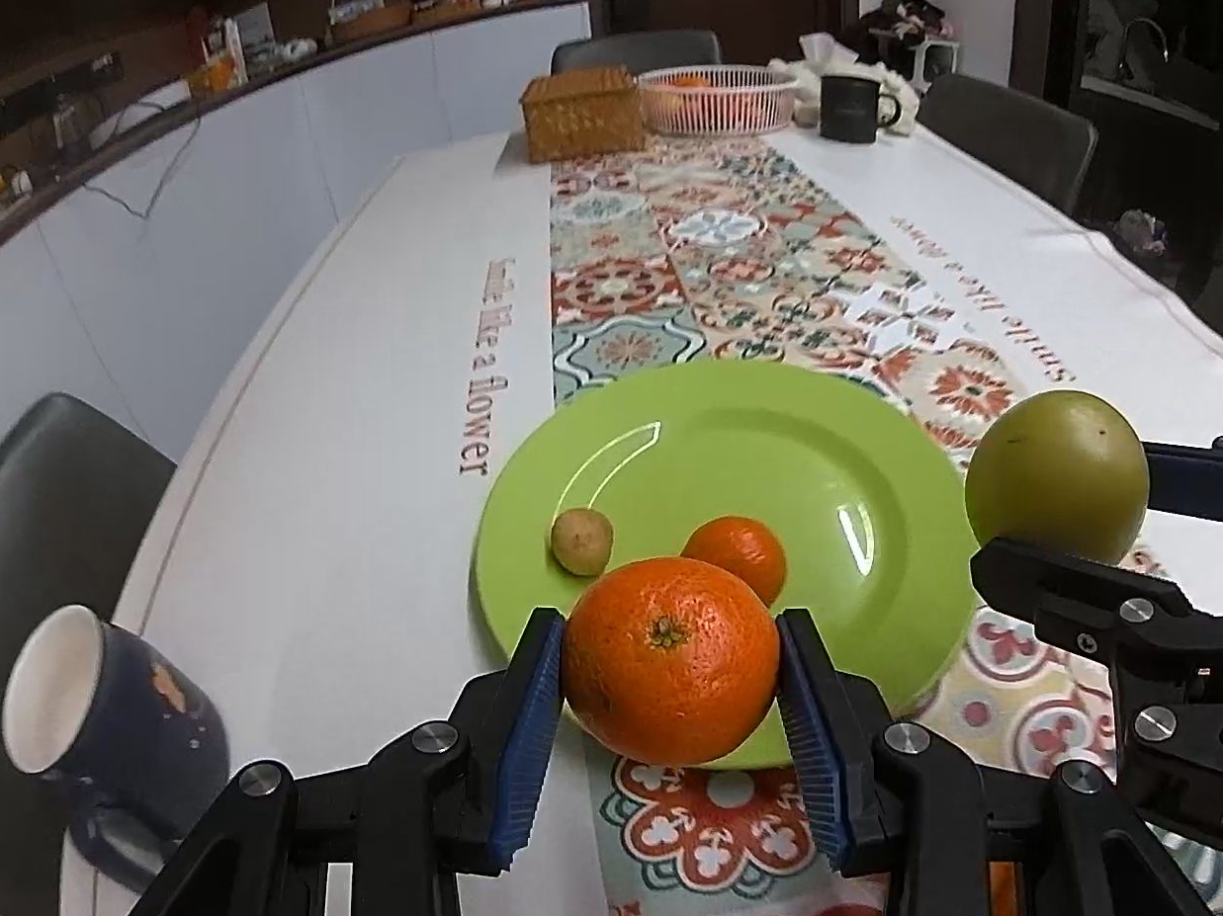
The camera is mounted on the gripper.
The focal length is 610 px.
Side to side, the width of the small tan fruit at (x=581, y=541) is about 1 in.
From the camera's viewpoint, the farther of the pink basket at (x=716, y=95) and the green fruit at (x=1057, y=479) is the pink basket.
Looking at the green plate at (x=775, y=451) and the wicker box at (x=582, y=115), the one further back is the wicker box.
The black mug at (x=849, y=107) is at a depth of 28 in.
